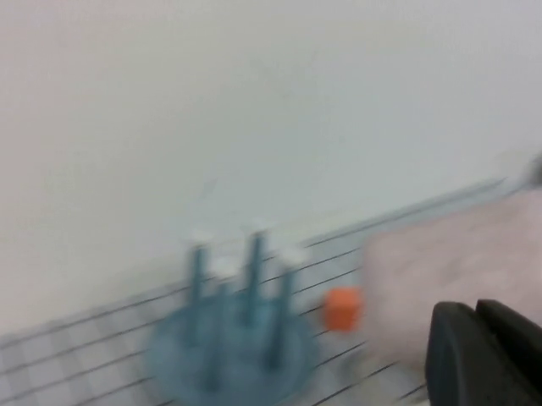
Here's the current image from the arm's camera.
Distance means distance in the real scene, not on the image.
direct distance the point at (387, 94)–the point at (278, 82) ... 249 mm.
dist the point at (298, 151) to the point at (294, 385) ... 353 mm.
camera range to the point at (149, 276) ... 703 mm.
